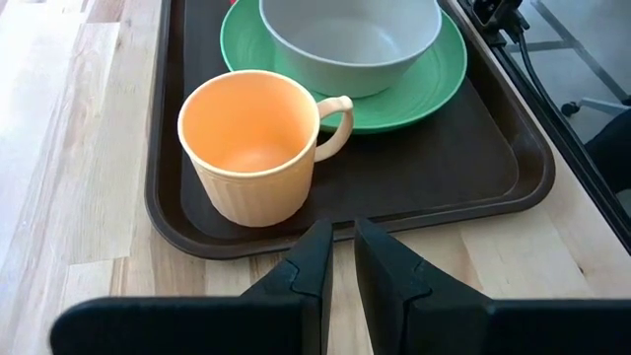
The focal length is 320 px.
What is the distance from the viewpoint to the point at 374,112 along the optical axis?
1.021ft

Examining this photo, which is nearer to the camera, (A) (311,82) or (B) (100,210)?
(B) (100,210)

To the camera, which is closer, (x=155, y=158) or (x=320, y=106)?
(x=320, y=106)

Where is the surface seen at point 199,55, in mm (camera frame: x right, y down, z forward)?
(-130, -137, 350)

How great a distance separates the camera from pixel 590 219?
0.279 metres

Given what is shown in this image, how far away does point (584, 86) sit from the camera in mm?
1738

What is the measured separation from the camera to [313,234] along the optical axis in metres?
0.091

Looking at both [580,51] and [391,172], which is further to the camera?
[580,51]

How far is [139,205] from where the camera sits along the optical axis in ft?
0.842

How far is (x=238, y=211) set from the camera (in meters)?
0.224

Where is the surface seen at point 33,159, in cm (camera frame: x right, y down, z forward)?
(-24.7, -1.8, 27.4)

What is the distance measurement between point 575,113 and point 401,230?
187.9 centimetres

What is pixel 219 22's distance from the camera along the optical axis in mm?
383

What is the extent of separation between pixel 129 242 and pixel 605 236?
391 millimetres

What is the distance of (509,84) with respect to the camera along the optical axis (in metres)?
0.365

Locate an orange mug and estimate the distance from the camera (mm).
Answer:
(250, 148), 259 mm

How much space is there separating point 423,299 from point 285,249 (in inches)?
7.04

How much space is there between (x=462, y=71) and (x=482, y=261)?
0.592 feet
